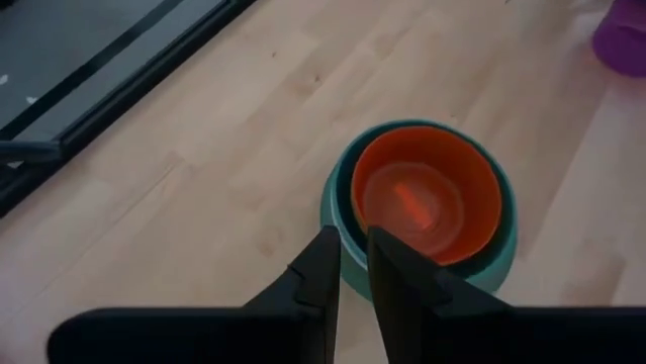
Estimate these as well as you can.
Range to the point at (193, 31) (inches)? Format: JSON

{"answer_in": 17.2}

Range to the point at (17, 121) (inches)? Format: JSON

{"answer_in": 49.7}

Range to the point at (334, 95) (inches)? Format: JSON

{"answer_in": 16.4}

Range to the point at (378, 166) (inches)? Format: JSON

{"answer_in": 11.7}

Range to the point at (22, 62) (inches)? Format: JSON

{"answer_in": 54.1}

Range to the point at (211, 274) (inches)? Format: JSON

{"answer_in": 13.0}

